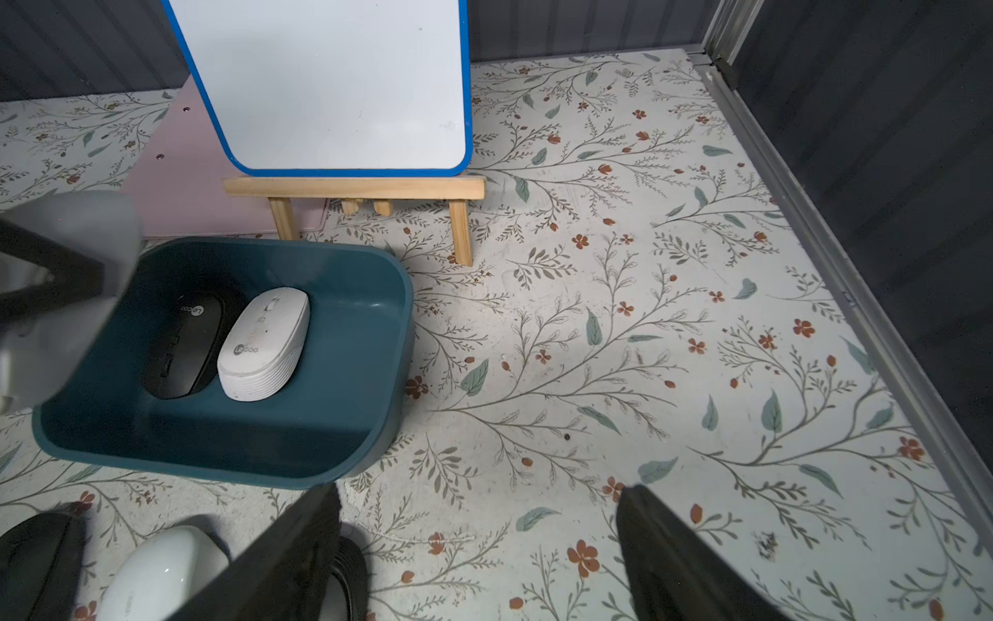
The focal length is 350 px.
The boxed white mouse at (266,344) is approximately 0.060 metres in width.
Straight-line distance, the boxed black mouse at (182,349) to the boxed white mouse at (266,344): 0.071 metres.
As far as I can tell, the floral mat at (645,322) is 0.309 metres from the camera.
